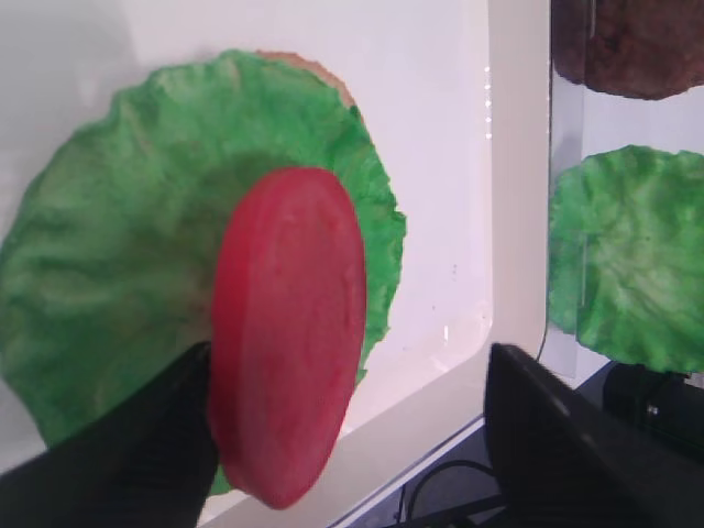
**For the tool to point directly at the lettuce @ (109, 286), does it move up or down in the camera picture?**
Up

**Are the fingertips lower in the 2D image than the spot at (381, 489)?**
No

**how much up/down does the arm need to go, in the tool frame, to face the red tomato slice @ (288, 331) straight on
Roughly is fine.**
Up by 1 cm

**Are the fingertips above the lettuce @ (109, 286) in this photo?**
No

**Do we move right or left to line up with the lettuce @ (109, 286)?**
Left

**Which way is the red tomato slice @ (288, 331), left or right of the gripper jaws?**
Left

